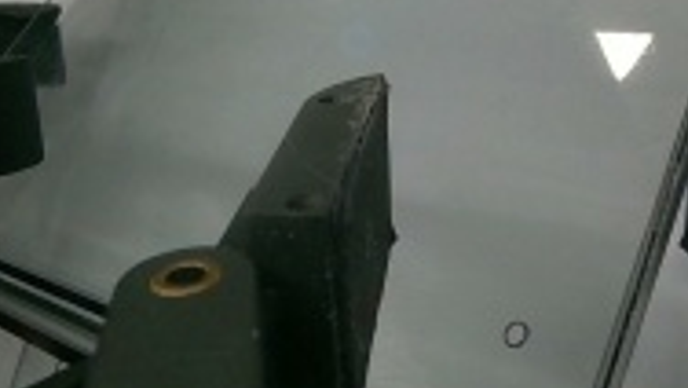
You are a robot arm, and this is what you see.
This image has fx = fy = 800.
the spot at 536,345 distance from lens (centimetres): 11.2
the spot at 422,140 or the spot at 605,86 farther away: spot at 422,140
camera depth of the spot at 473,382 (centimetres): 11.8
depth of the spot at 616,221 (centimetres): 10.9
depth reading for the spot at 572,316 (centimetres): 11.0
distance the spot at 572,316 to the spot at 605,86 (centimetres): 3.6
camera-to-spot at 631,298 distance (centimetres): 10.3
